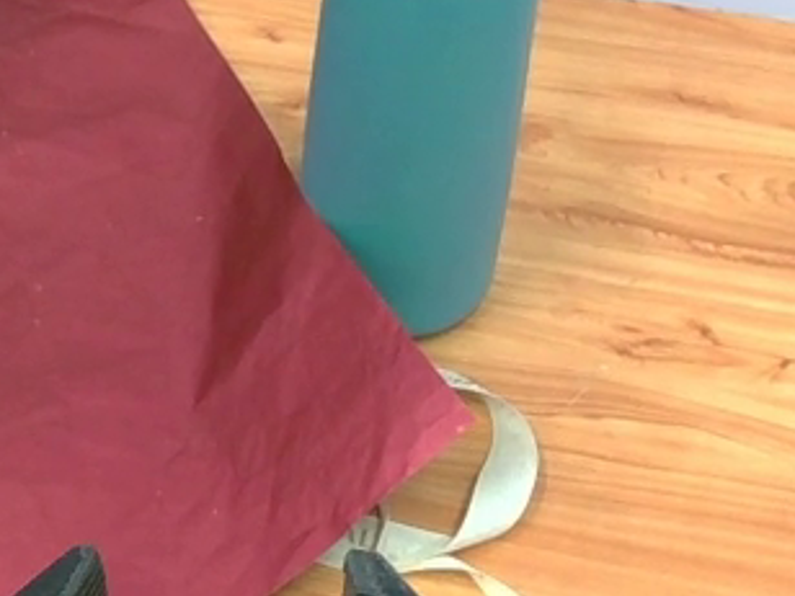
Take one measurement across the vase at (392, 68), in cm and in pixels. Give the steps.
True span ≈ 8.2 cm
Edges: (316, 57), (525, 88)
Span in pixels = √((525 − 316)² + (88 − 57)²) = 211 px
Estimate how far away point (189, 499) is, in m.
0.480
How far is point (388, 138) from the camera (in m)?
0.434
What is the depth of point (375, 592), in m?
0.124
